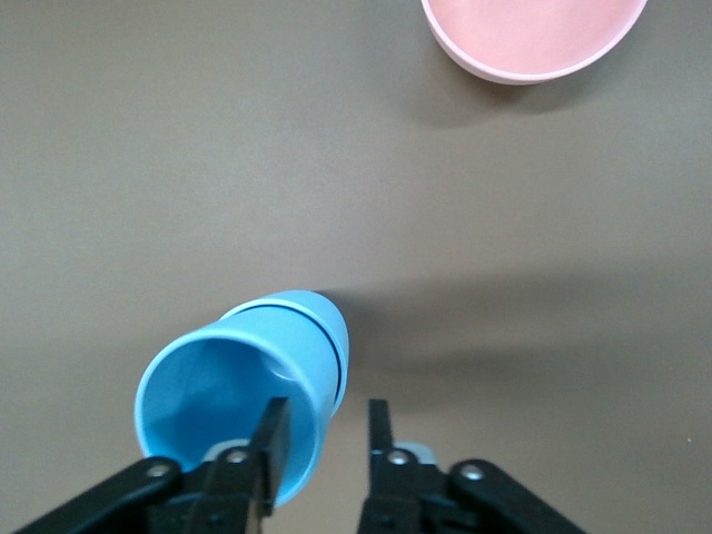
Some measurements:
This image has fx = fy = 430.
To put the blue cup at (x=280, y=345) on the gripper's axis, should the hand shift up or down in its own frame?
up
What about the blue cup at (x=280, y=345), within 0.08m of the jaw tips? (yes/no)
yes
